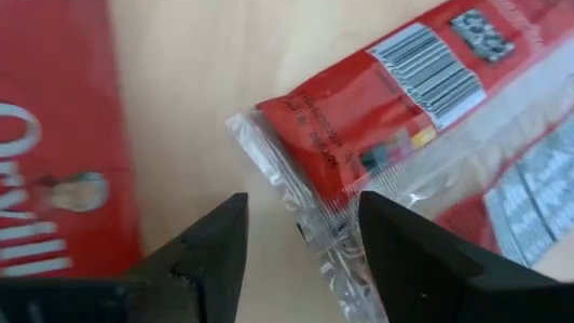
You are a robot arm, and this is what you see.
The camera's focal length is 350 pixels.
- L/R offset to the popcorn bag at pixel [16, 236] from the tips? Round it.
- left by 7 cm
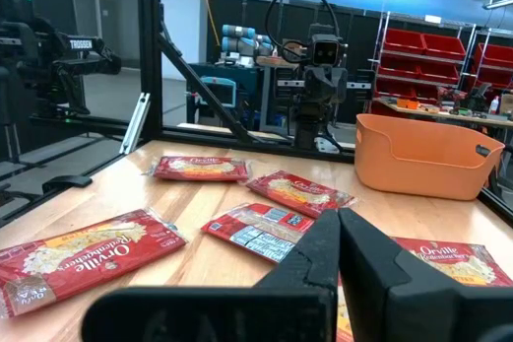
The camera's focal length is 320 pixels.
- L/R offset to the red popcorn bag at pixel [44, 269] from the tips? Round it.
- left by 25 cm
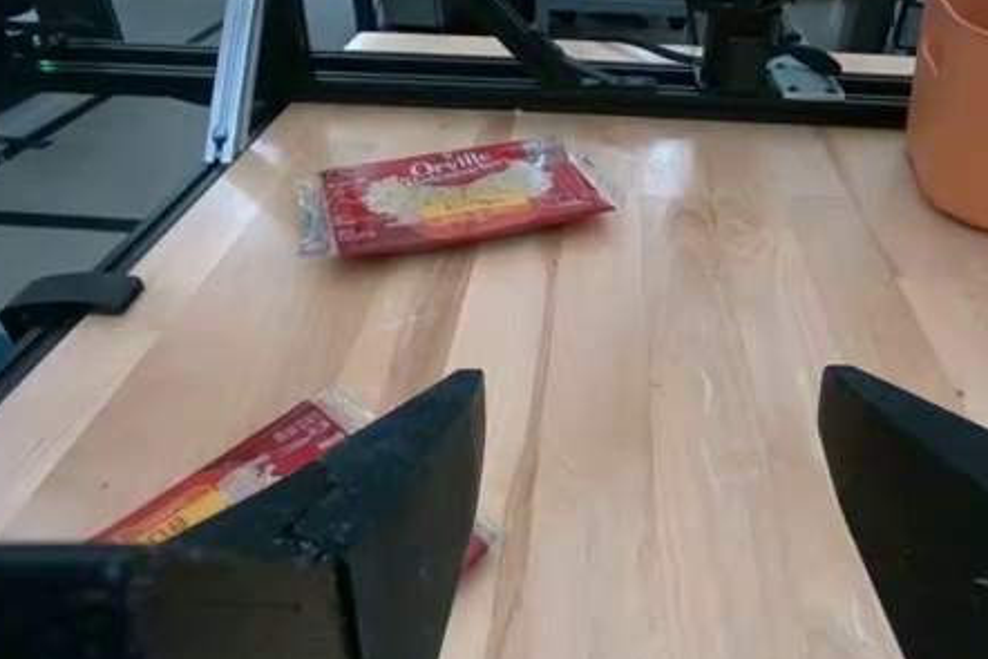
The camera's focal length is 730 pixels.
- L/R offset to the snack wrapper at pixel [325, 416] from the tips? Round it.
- left by 11 cm
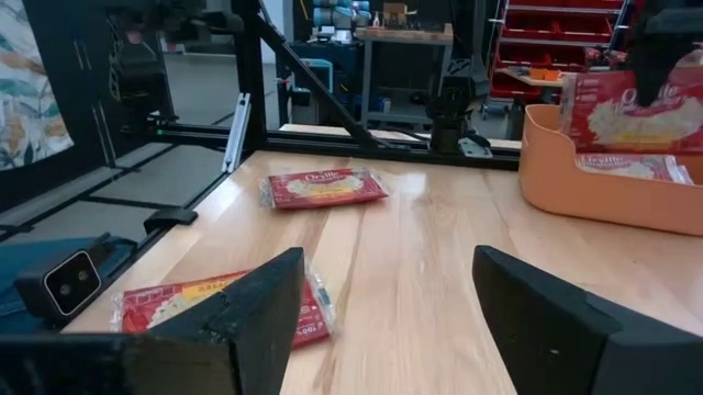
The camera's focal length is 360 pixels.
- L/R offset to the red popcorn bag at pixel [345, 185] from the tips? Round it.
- left by 2 cm
